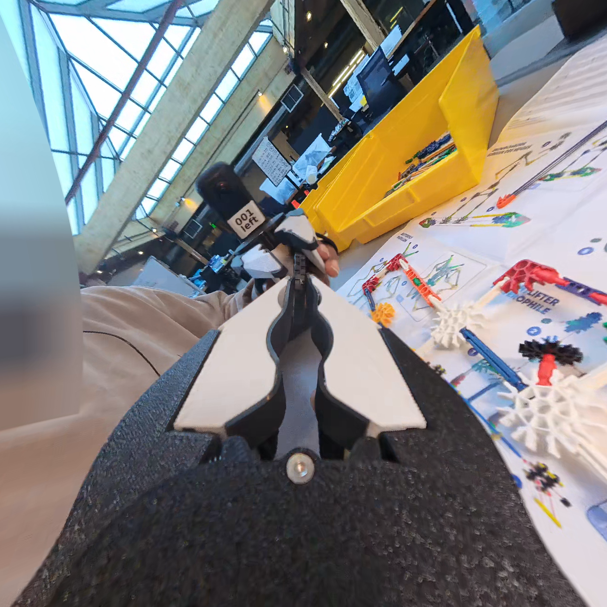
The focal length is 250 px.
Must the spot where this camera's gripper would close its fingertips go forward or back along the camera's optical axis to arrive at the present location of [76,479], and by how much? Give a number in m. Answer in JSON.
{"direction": "forward", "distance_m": 0.035}

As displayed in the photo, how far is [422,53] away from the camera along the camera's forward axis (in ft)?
10.451

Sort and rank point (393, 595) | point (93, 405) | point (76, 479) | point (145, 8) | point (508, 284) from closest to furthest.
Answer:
point (393, 595) → point (508, 284) → point (76, 479) → point (93, 405) → point (145, 8)

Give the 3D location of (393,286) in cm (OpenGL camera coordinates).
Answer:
(10.2, 1.9, -28.9)

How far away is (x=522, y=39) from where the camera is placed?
0.519m

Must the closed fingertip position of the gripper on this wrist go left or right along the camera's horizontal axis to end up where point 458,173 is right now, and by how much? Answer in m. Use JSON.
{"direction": "right", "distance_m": 0.169}

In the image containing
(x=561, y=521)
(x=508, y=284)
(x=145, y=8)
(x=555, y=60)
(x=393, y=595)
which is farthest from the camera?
(x=145, y=8)

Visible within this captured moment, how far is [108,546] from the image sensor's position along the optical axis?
1.64 inches

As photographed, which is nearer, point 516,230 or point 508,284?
point 508,284

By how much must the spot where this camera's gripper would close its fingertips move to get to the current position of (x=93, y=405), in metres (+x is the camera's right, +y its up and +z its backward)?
(-0.188, -0.106, -0.076)

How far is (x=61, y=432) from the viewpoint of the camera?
0.202 meters

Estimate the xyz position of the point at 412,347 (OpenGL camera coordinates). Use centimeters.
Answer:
(9.0, -3.6, -21.0)

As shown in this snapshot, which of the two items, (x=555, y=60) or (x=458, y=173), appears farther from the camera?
(x=555, y=60)

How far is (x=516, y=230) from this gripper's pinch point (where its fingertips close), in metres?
0.183

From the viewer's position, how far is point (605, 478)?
0.296 feet

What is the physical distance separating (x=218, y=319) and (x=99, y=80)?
7.186 meters

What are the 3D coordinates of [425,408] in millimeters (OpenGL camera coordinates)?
(32, -28, -68)

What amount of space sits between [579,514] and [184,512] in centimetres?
14.1

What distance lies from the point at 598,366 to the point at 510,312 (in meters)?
0.062

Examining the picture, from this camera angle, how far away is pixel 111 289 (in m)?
0.358

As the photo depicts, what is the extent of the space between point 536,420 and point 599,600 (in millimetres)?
55

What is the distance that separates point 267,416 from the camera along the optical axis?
70 millimetres

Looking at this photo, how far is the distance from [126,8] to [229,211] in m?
7.448

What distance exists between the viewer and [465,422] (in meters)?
0.064

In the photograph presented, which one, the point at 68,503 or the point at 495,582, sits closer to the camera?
the point at 495,582

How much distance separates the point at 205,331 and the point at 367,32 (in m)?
5.731

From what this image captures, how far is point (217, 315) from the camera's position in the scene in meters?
0.465
